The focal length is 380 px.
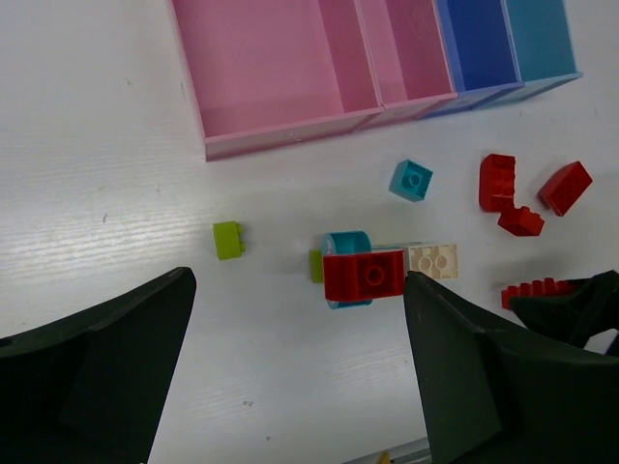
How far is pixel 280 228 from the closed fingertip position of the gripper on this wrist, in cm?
21.9

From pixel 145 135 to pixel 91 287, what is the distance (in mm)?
140

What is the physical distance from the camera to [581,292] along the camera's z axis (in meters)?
0.285

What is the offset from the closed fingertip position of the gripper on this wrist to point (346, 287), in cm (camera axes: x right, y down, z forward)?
(3.2, 1.9, 11.2)

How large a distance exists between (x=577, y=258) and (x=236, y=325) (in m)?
0.417

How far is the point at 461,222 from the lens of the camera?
41.9 cm

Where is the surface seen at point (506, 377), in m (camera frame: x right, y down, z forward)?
(0.037, 0.027, 0.071)

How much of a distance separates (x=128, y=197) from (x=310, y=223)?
0.167m

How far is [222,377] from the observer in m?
0.350

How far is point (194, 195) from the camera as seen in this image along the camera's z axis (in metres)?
0.345

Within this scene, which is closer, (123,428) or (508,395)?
(508,395)

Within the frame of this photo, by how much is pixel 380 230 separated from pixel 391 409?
18.8cm

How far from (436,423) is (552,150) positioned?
1.503ft

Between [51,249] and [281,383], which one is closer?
[51,249]

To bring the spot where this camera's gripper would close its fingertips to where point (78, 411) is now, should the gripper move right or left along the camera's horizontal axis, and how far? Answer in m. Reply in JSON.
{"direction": "left", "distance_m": 0.040}

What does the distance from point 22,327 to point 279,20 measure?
35.5 centimetres

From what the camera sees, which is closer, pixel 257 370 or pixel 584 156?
pixel 257 370

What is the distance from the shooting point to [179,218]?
342 millimetres

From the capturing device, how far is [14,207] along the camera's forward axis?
12.12 inches

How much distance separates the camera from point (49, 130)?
315 millimetres

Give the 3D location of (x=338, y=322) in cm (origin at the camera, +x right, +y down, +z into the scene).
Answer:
(2.9, 8.7, 38.1)

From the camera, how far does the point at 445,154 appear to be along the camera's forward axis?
0.415 m

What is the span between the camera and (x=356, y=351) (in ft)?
1.264

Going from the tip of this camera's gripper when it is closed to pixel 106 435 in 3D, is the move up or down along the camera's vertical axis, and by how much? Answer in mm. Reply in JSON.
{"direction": "down", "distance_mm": 29}

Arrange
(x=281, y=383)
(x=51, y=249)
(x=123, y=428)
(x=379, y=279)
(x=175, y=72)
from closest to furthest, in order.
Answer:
(x=123, y=428)
(x=379, y=279)
(x=51, y=249)
(x=175, y=72)
(x=281, y=383)

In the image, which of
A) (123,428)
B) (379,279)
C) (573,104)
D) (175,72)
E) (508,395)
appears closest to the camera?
(508,395)

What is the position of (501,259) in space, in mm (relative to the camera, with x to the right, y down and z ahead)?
(220, 28, 433)
